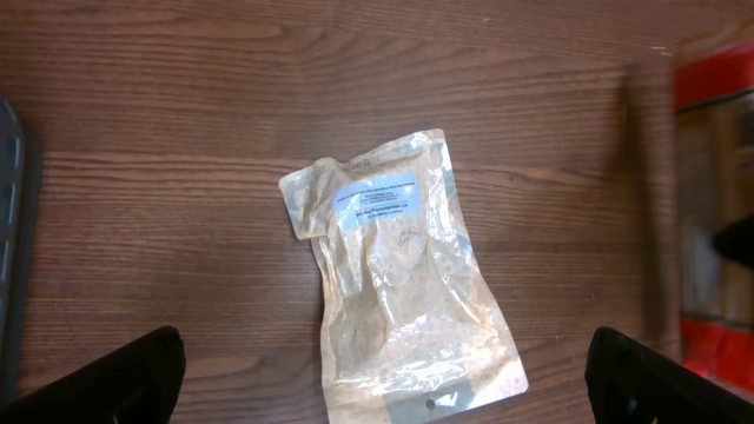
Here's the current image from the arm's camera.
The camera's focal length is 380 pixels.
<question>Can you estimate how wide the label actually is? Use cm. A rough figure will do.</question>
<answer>roughly 3 cm</answer>
